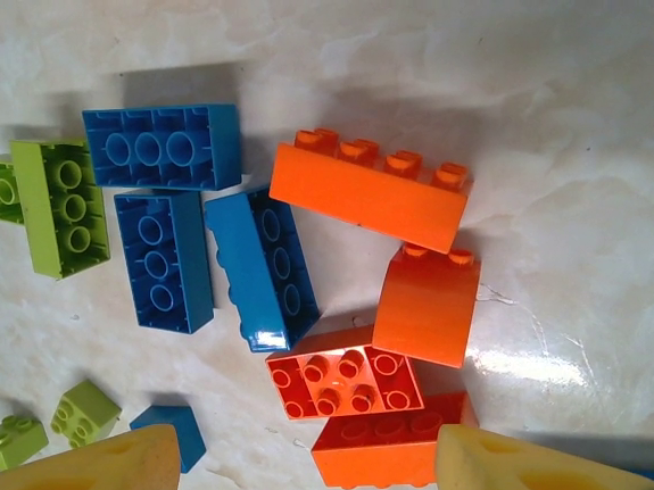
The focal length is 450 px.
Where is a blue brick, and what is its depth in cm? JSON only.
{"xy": [170, 147], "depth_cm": 17.5}
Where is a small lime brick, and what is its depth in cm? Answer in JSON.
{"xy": [5, 446], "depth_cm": 30.3}
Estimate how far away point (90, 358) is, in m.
0.277
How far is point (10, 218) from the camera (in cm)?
22.8
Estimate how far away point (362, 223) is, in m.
0.146
